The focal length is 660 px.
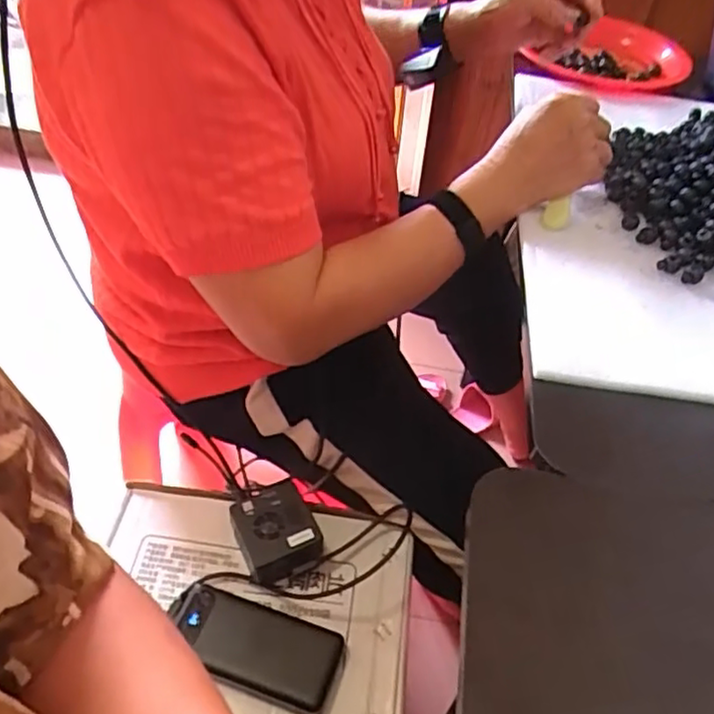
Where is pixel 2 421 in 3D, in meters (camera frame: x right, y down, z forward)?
(-0.133, 0.024, 0.249)

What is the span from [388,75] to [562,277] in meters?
0.356

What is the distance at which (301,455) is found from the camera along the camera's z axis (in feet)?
2.316

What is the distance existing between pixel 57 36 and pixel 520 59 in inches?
21.80

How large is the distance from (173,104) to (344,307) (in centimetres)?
19.4

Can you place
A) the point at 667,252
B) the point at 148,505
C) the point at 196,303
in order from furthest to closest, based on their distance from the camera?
1. the point at 148,505
2. the point at 196,303
3. the point at 667,252

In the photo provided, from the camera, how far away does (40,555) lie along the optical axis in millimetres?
264

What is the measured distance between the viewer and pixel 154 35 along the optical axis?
0.434m

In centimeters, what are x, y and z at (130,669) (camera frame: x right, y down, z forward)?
(-9.3, 12.8, 26.8)

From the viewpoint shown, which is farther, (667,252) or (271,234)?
(667,252)

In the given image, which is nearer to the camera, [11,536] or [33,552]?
[11,536]

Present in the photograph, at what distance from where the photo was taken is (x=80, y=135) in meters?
0.498

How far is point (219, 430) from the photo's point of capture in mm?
736

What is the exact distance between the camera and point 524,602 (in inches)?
14.09

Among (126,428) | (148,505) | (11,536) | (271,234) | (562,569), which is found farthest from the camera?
(126,428)

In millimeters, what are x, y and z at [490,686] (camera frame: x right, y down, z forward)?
(66, 164, 323)

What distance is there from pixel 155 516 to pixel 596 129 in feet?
1.923

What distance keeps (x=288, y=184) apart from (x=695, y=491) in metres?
0.364

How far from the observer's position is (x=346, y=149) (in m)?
0.601

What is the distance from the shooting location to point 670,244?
1.914 feet

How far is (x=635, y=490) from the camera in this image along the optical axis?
16.70 inches

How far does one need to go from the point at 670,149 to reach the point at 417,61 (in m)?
0.311

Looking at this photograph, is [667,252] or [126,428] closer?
[667,252]
